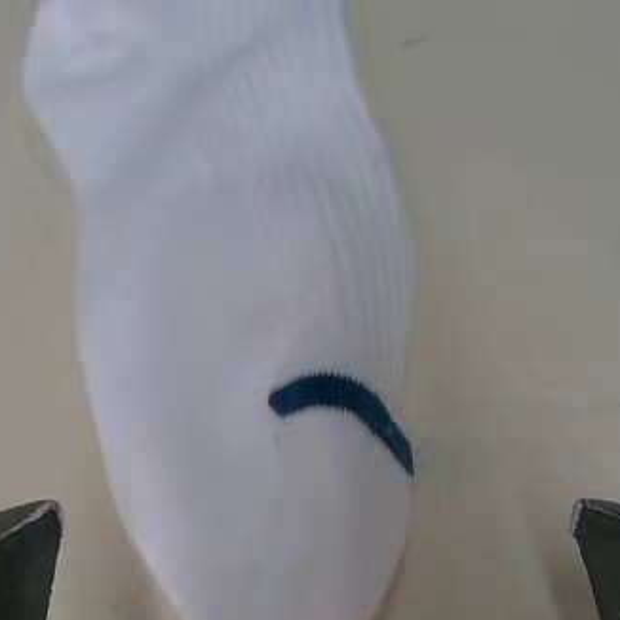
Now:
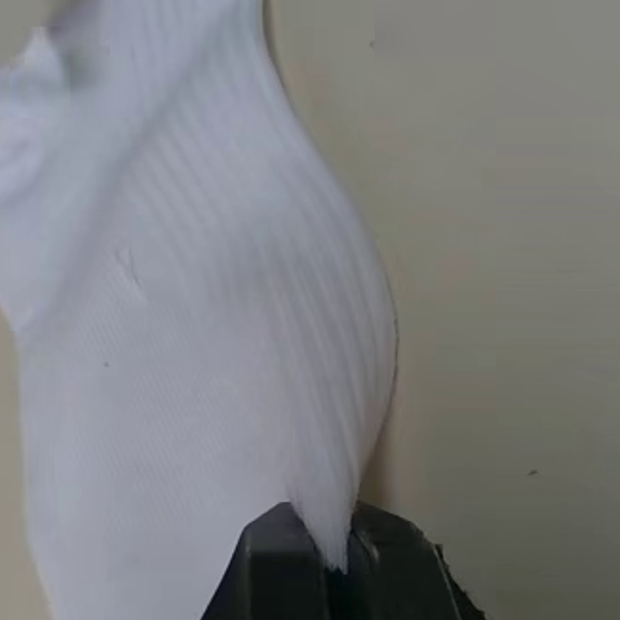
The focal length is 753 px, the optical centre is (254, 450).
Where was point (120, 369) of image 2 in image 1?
[166, 240]
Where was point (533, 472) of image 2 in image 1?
[456, 378]
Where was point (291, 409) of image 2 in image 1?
[303, 294]
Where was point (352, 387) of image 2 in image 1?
[350, 289]
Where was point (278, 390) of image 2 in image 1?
[296, 280]
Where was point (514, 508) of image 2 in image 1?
[438, 399]
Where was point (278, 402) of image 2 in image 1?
[294, 287]
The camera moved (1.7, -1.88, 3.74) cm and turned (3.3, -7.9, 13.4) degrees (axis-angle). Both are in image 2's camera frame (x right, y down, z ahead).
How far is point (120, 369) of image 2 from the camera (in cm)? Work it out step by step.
Same point in image 1: (166, 240)
Lens distortion: small
Corrected for the turn = (166, 240) rotated by (-3.3, 7.9, -13.4) degrees = (230, 301)
Disparity in x = 230 - 120 = 110 px
Pixels from centre = 230 - 254 = -24 px
Depth = (focal length * move right - pixels from centre * move ahead) / disparity = (753 * 1.7 - (-24) * 3.74) / 110 = (1280.1 - (-89.76)) / 110 = 1369.86 / 110 = 12.5 cm
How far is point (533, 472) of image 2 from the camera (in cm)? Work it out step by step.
Same point in image 1: (456, 378)
Lens distortion: small
Corrected for the turn = (456, 378) rotated by (-3.3, 7.9, -13.4) degrees = (551, 360)
Disparity in y = 360 - 472 = -112 px
Pixels from centre = 360 - 450 = -90 px
Depth = (focal length * move down - pixels from centre * move ahead) / disparity = (753 * (-1.88) - (-90) * 3.74) / (-112) = (-1415.64 - (-336.6)) / (-112) = -1079.04 / (-112) = 9.6 cm
